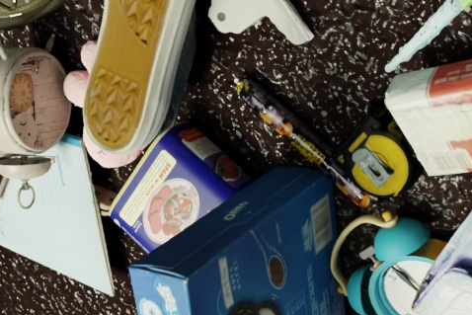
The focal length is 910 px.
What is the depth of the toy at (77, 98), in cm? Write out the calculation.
Edge pixels: (82, 47), (132, 162)
Actual size ≈ 11.0 cm
Size in the image = √((132 - 82)² + (162 - 47)²) = 125 px
Depth = focal length · actual size / size in the image = 910 · 11.0 / 125 = 80.1 cm
